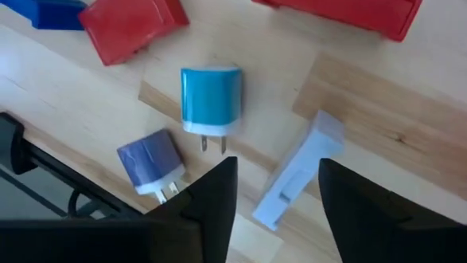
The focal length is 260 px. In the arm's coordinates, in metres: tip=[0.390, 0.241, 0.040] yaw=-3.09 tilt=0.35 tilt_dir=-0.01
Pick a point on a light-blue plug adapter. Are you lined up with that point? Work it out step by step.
Light-blue plug adapter: at (208, 100)
Going straight down, the gripper lands at: (290, 148)
Offset right in the image ≈ -0.043 m
Offset up in the image ≈ 0.022 m
Image right, in the arm's axes = (cos(yaw), sin(yaw)) = (cos(-3.09), sin(-3.09)) = (-0.999, -0.052)
Image up, in the arm's axes = (-sin(yaw), cos(yaw)) = (0.052, -0.999)
Move = offset right × image right + offset up × image up = -0.043 × (-0.999, -0.052) + 0.022 × (0.052, -0.999) = (0.044, -0.020) m
Target = tip + move = (0.390, 0.241) + (0.044, -0.020) = (0.434, 0.221) m
Length of the move = √(0.044² + (-0.020)²) = 0.048 m
Lined up (within 0.02 m)? 0.048 ≥ 0.02, so no
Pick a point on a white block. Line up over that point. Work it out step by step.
White block: at (298, 170)
Going straight down, the gripper lands at: (290, 148)
Offset right in the image ≈ 0.006 m
Offset up in the image ≈ -0.007 m
Image right, in the arm's axes = (cos(yaw), sin(yaw)) = (cos(-3.09), sin(-3.09)) = (-0.999, -0.052)
Image up, in the arm's axes = (-sin(yaw), cos(yaw)) = (0.052, -0.999)
Move = offset right × image right + offset up × image up = 0.006 × (-0.999, -0.052) + (-0.007) × (0.052, -0.999) = (-0.006, 0.007) m
Target = tip + move = (0.390, 0.241) + (-0.006, 0.007) = (0.384, 0.248) m
Length of the move = √((-0.006)² + 0.007²) = 0.009 m
Lined up already (within 0.02 m)? 0.009 < 0.02, so yes
